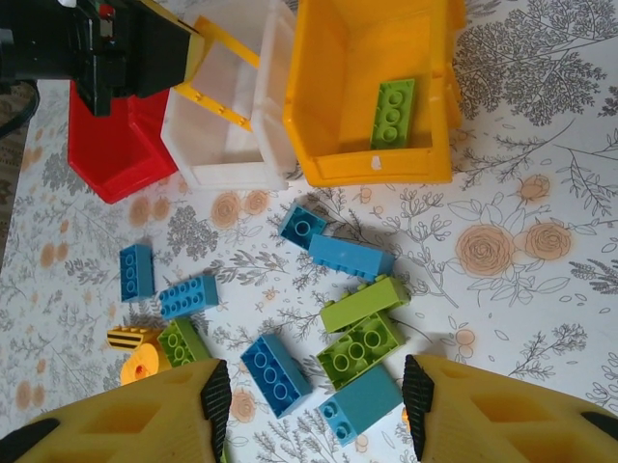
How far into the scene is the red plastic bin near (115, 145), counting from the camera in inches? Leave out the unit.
19.5
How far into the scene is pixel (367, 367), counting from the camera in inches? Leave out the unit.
11.4
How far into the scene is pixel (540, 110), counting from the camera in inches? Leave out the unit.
10.9
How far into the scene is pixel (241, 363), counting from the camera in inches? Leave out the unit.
14.3
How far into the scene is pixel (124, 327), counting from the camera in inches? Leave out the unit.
16.4
